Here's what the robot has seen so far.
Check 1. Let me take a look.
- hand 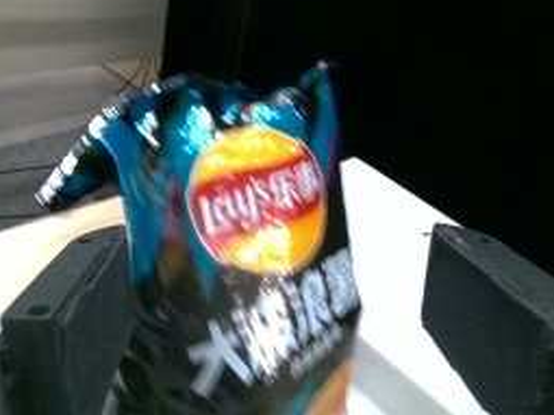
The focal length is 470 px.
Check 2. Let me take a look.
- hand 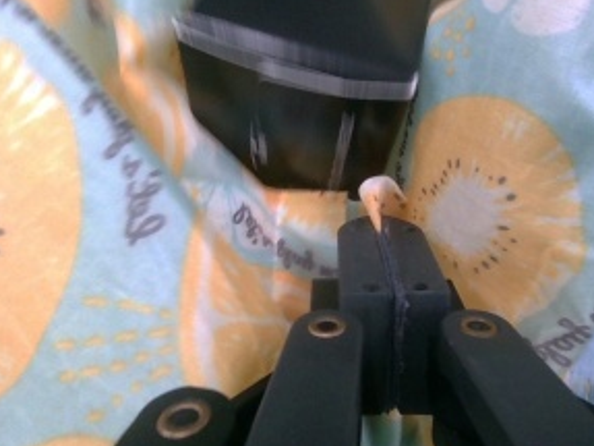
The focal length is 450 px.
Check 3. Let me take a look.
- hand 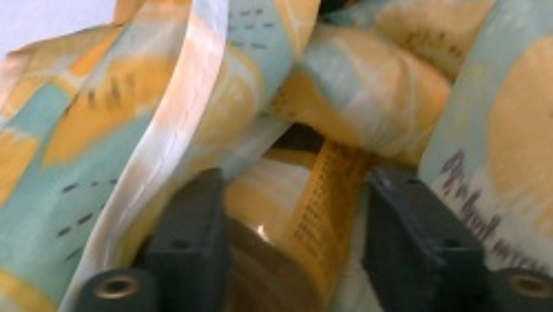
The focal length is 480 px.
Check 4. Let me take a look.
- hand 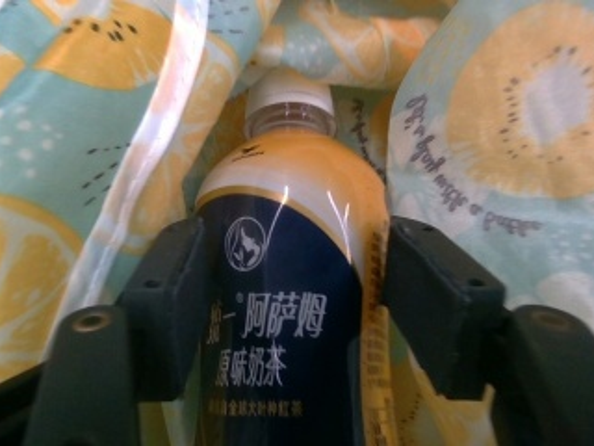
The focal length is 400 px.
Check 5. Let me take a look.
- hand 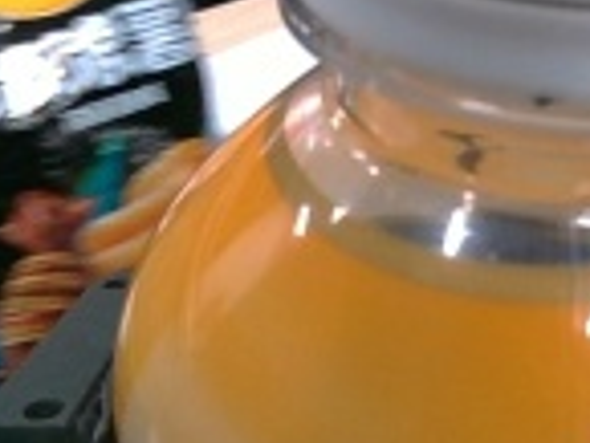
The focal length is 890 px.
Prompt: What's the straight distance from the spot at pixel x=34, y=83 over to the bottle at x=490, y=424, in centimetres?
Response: 22.9

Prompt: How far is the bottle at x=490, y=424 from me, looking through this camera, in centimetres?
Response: 5.7

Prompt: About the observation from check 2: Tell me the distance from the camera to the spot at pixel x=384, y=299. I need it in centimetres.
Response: 7.8

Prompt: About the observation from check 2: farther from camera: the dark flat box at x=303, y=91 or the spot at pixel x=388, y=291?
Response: dark flat box at x=303, y=91

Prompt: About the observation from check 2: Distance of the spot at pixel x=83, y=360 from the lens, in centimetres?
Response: 8.8

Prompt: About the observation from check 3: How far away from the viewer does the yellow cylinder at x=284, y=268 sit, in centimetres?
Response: 12.7

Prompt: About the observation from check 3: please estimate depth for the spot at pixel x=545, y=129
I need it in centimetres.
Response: 10.2

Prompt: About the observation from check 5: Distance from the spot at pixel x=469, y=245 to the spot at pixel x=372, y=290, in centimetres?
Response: 0.7

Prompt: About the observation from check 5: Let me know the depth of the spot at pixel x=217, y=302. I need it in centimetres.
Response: 6.7

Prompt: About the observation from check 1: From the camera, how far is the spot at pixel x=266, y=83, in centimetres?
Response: 144.2

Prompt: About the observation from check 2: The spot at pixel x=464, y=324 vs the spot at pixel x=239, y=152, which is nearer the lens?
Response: spot at pixel x=464, y=324

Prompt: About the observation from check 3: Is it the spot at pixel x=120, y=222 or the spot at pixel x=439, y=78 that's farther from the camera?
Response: spot at pixel x=439, y=78

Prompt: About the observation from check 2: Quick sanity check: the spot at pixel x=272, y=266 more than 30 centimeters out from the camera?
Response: no

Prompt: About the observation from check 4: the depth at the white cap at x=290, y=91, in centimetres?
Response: 13.6

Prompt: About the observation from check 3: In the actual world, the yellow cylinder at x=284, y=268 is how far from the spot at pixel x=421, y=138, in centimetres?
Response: 5.3

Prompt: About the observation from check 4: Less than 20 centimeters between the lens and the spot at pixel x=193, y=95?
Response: yes

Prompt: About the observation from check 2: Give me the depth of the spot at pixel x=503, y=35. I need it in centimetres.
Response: 10.8

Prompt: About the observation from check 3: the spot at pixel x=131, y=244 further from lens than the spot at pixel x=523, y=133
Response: no

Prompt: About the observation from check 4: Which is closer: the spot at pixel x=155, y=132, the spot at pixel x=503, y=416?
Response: spot at pixel x=503, y=416

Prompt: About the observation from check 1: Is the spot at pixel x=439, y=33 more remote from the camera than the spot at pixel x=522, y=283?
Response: yes

